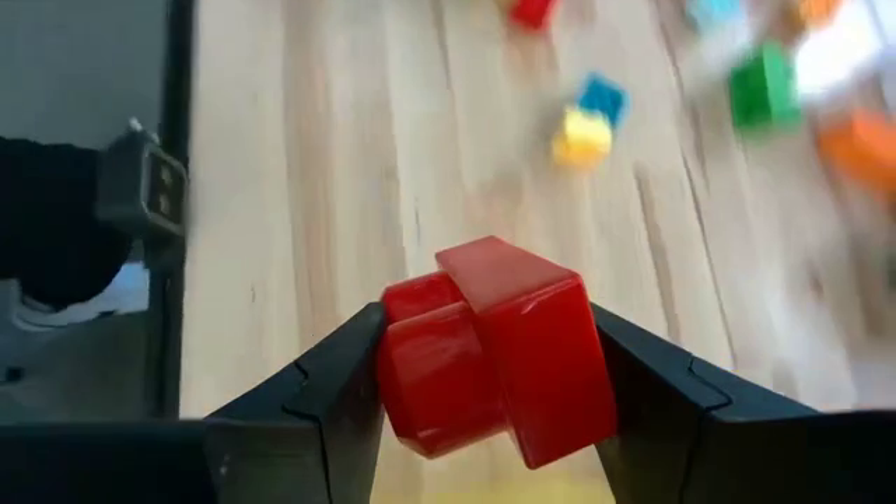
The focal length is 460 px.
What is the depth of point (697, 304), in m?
0.32
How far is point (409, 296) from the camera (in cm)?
10.1
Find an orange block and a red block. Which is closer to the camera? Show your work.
Orange block: pixel (857, 142), depth ≈ 34.1 cm
Red block: pixel (490, 359), depth ≈ 7.9 cm
Compare the depths: 7.9 < 34.1
Closer to the camera: red block
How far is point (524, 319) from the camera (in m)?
0.08
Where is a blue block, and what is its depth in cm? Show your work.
Pixel: (602, 100)
Opposite edges: (584, 90), (623, 111)
Apparent span = √((623 - 584)² + (111 - 90)²) = 44 px
Physical span ≈ 3.3 cm
Depth = focal length × physical span / apparent span = 460 × 3.3 / 44 = 34.5 cm
